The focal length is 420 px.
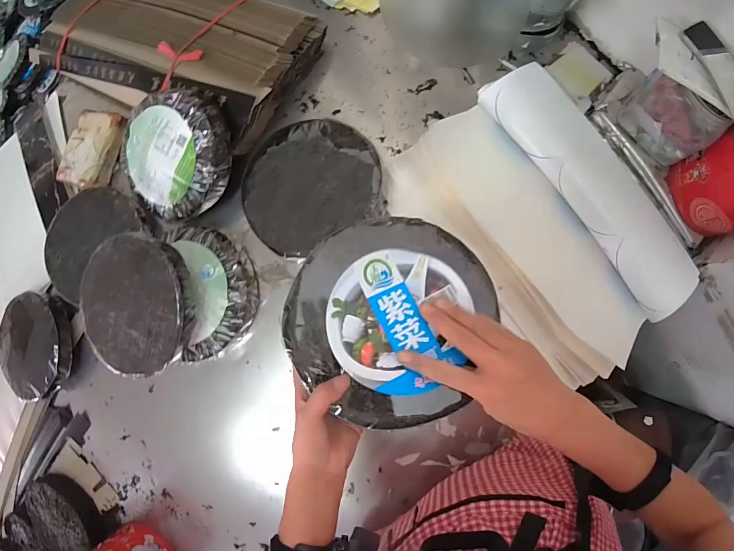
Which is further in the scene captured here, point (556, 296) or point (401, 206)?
point (401, 206)

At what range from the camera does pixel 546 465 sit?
1.448ft

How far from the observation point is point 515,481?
421 millimetres

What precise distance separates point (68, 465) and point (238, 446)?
0.438 metres

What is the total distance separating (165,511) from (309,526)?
0.472 m

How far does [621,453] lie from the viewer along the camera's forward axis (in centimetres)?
28.7

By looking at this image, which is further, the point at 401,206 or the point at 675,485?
the point at 401,206

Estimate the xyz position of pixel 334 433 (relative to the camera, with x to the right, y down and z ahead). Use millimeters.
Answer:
(-32, 147, 369)

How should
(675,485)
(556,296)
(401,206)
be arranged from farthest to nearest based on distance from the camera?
(401,206), (556,296), (675,485)

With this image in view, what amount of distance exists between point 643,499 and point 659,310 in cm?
36.0

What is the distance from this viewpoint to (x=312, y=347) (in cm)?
37.5

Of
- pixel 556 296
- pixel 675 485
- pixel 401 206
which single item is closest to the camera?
pixel 675 485

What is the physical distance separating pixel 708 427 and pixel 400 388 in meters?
0.929

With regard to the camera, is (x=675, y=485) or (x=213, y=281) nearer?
(x=675, y=485)

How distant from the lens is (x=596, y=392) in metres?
0.860

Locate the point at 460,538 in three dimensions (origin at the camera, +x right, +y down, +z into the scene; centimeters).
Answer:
(8.3, 23.1, 30.7)

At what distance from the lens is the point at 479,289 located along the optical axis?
1.286ft

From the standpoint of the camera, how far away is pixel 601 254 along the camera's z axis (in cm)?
55.7

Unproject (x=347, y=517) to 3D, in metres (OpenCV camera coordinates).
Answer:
(-0.035, 0.385, 0.583)

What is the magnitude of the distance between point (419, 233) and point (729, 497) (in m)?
0.822

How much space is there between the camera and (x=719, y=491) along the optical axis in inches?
20.53

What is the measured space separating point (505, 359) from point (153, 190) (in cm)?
55.2

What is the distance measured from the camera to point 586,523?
319 millimetres
